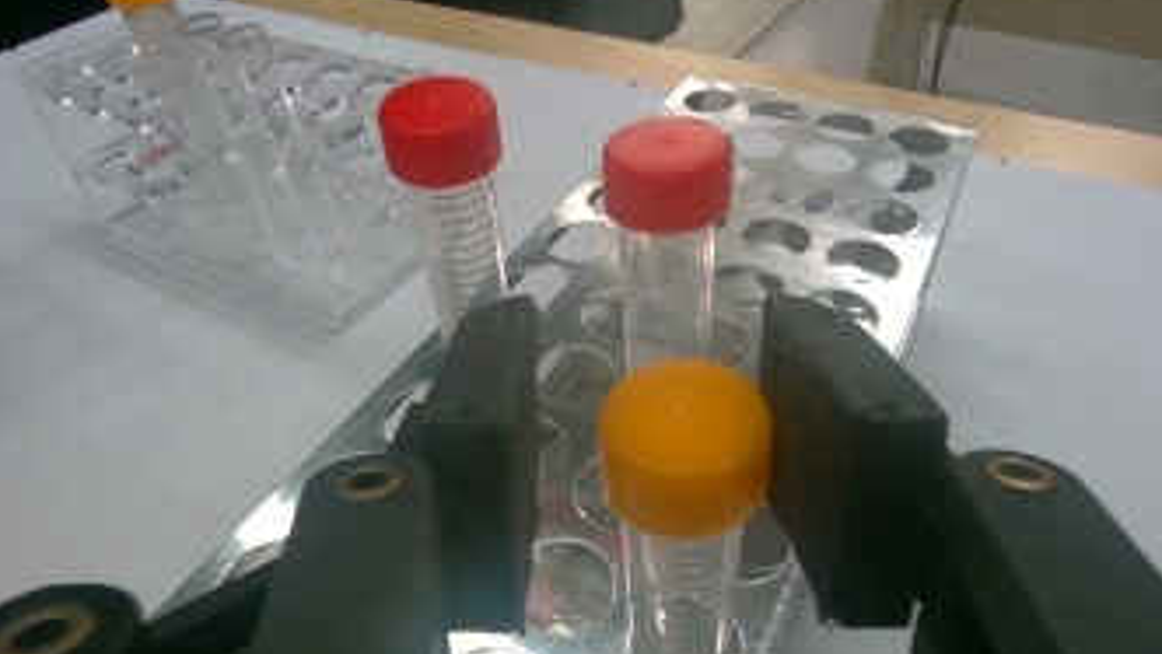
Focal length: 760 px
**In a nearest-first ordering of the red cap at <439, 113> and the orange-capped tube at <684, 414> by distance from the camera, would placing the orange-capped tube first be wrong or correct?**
Correct

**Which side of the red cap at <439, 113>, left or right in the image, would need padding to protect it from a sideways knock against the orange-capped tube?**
Right

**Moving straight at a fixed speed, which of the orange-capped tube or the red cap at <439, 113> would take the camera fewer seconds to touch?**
The orange-capped tube

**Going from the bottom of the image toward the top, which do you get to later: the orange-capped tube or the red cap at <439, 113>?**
The red cap

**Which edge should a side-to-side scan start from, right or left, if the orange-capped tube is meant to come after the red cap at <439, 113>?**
Left

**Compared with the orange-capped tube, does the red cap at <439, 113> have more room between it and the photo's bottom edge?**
Yes

